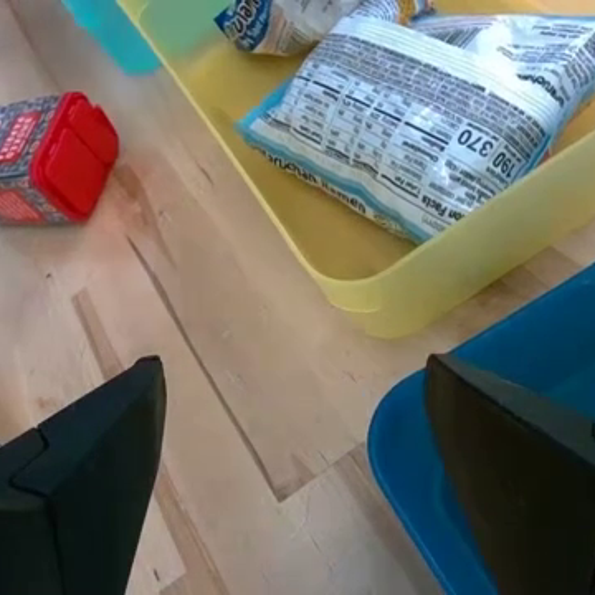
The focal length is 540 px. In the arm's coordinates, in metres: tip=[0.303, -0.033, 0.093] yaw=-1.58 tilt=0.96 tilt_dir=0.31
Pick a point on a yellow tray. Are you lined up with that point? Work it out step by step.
Yellow tray: pixel (394, 281)
Spot straight below the gripper: (354, 433)
Gap right in the image ≈ 0.015 m
Gap up in the image ≈ 0.046 m
Image right, in the arm's axes = (cos(yaw), sin(yaw)) = (cos(-1.58), sin(-1.58)) = (-0.009, -1.000)
Image up, in the arm's axes = (-sin(yaw), cos(yaw)) = (1.000, -0.009)
Move = gap right · image right + gap up · image up = 0.015 · (-0.009, -1.000) + 0.046 · (1.000, -0.009) = (0.046, -0.015) m
New position = tip + move = (0.303, -0.033) + (0.046, -0.015) = (0.349, -0.048) m
Length of the move = √(0.046² + (-0.015)²) = 0.048 m
Lined up (within 0.02 m)? 0.048 ≥ 0.02, so no
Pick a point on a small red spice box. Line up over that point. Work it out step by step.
Small red spice box: pixel (37, 147)
Spot straight below the gripper: (354, 433)
Gap right in the image ≈ -0.159 m
Gap up in the image ≈ 0.172 m
Image right, in the arm's axes = (cos(yaw), sin(yaw)) = (cos(-1.58), sin(-1.58)) = (-0.009, -1.000)
Image up, in the arm's axes = (-sin(yaw), cos(yaw)) = (1.000, -0.009)
Move = gap right · image right + gap up · image up = -0.159 · (-0.009, -1.000) + 0.172 · (1.000, -0.009) = (0.173, 0.157) m
New position = tip + move = (0.303, -0.033) + (0.173, 0.157) = (0.476, 0.124) m
Length of the move = √(0.173² + 0.157²) = 0.234 m
Lined up before the move (within 0.02 m)? 0.234 ≥ 0.02, so no
